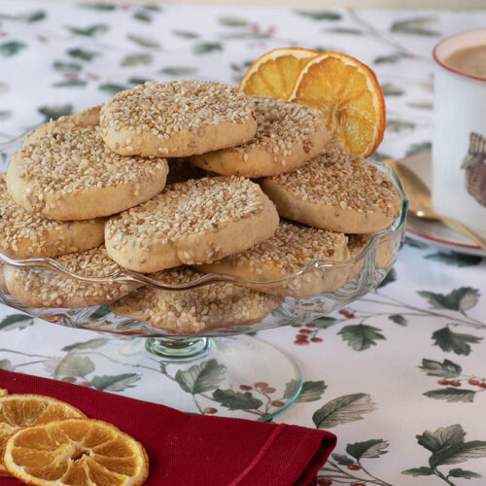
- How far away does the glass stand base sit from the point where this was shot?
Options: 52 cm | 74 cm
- 52 cm
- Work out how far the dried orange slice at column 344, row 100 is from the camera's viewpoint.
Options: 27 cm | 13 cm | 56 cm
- 56 cm
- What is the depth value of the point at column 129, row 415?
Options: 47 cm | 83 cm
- 47 cm
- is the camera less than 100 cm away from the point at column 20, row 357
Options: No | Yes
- Yes
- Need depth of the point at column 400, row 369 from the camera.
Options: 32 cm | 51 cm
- 51 cm
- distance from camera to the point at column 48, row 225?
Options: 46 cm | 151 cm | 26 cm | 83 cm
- 46 cm
